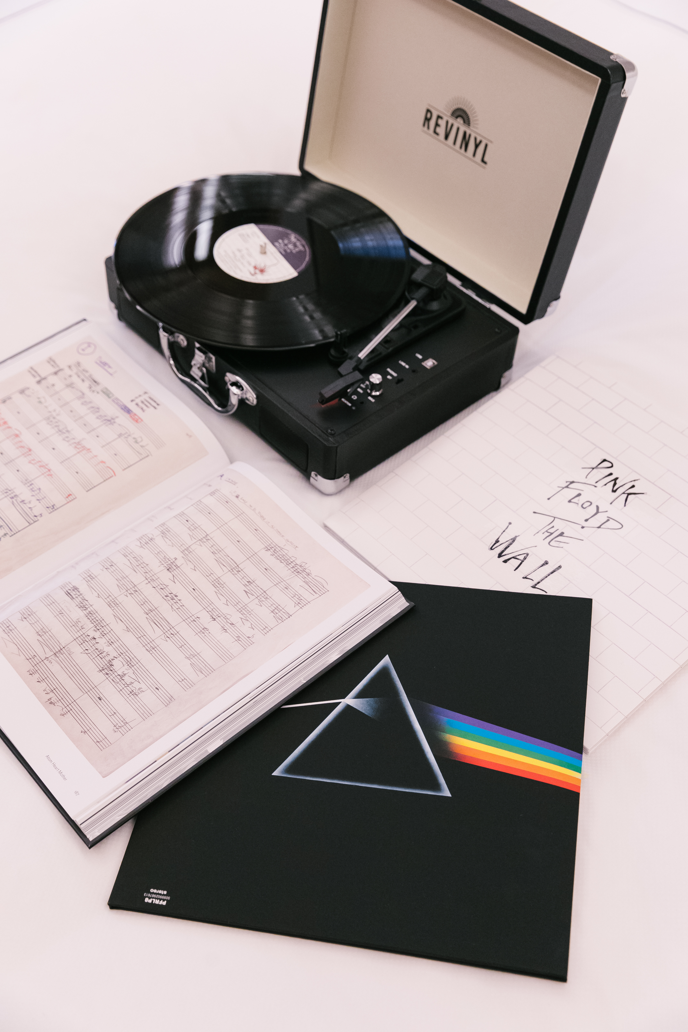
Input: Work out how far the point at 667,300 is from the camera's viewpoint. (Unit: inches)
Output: That's 61.5 inches.
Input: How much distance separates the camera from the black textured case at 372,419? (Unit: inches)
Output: I'd estimate 52.4 inches.
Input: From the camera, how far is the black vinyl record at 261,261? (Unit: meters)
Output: The depth is 1.420 meters.
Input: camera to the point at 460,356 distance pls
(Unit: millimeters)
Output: Approximately 1394 millimeters.
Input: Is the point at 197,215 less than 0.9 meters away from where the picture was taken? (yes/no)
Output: No.
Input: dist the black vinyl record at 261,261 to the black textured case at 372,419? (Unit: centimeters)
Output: Close to 21.9 centimeters.
